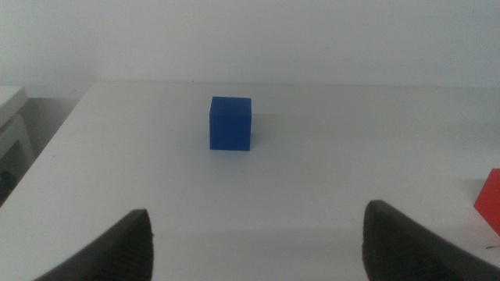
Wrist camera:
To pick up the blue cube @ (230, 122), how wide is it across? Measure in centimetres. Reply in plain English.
The blue cube @ (230, 122) is roughly 4.9 centimetres across.
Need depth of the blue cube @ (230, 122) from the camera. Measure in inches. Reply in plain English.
The blue cube @ (230, 122) lies at roughly 16.4 inches from the camera.
